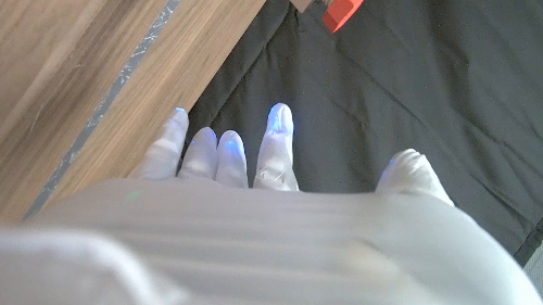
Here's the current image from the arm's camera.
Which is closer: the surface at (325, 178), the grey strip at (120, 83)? The grey strip at (120, 83)
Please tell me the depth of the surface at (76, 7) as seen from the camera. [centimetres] About 17.2 centimetres
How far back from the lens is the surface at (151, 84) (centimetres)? About 32.3 centimetres
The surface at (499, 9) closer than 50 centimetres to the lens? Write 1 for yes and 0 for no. 0
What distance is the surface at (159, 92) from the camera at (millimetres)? About 352 millimetres
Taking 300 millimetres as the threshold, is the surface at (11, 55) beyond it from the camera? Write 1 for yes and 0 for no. 0
